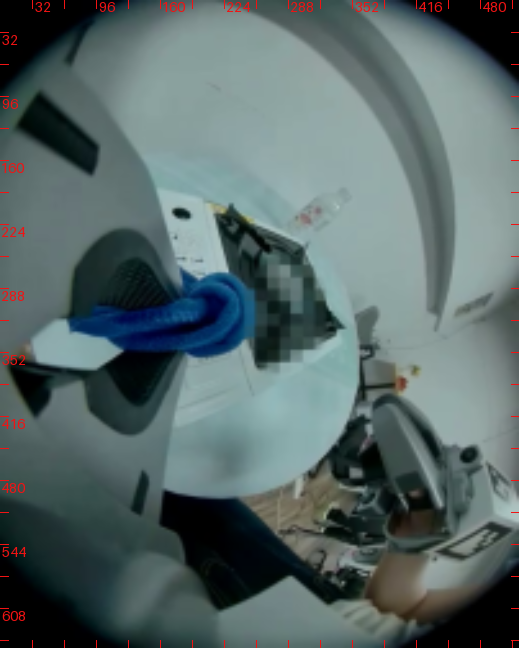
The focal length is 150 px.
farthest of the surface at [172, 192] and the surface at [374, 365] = the surface at [374, 365]
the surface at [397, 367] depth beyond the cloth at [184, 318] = 1.846 m
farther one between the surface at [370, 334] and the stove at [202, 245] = the surface at [370, 334]
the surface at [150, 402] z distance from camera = 0.055 m
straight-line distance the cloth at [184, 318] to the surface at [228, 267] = 0.100 m
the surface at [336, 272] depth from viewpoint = 0.712 m
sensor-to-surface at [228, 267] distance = 0.165 m
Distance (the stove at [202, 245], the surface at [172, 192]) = 0.097 m
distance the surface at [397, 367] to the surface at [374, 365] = 0.413 m
